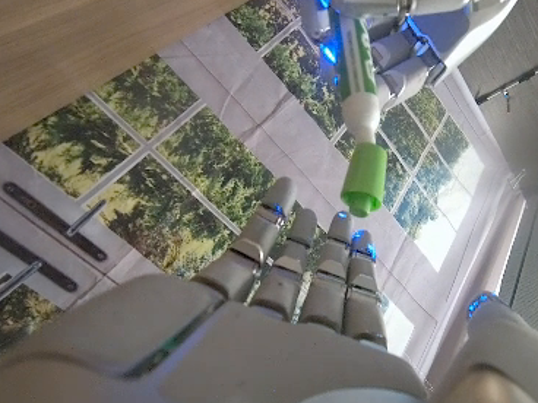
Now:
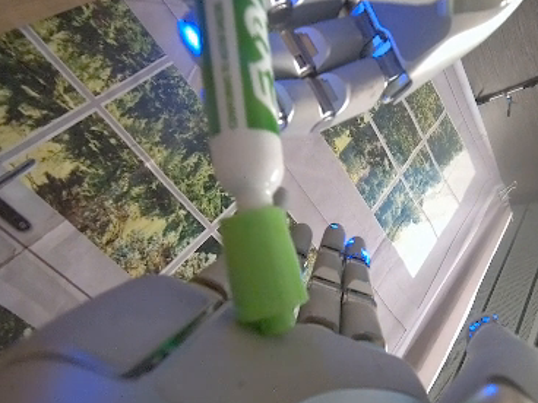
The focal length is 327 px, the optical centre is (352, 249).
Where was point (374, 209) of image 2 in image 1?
[393, 211]
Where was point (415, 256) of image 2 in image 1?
[437, 251]
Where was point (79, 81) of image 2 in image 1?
[134, 130]
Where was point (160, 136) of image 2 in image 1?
[201, 168]
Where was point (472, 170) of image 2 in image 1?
[481, 163]
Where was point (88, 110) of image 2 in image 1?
[143, 153]
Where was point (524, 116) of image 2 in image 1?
[523, 108]
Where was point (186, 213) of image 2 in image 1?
[229, 233]
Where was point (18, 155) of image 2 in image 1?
[92, 197]
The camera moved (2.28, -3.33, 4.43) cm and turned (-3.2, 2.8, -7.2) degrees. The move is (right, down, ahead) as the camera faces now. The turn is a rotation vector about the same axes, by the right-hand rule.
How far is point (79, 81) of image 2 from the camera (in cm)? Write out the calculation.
Match in image 1: (134, 130)
Lens distortion: small, but non-square pixels can throw off triangulation
Depth by eye ≈ 40.3 cm
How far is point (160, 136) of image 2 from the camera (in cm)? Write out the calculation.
Match in image 1: (201, 168)
Lens distortion: small, but non-square pixels can throw off triangulation
Depth by eye ≈ 45.9 cm
